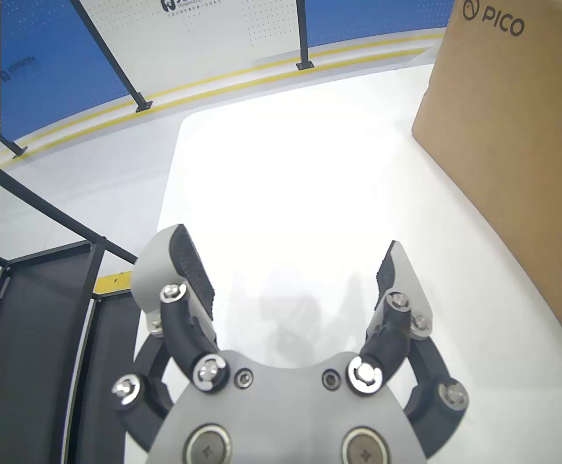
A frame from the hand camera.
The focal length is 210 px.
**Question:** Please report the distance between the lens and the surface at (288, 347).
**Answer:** Approx. 173 millimeters.

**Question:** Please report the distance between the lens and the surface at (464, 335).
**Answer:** Approx. 157 millimeters.

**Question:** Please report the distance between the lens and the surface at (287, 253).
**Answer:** Approx. 218 millimeters.

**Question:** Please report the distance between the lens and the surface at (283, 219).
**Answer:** Approx. 241 millimeters.

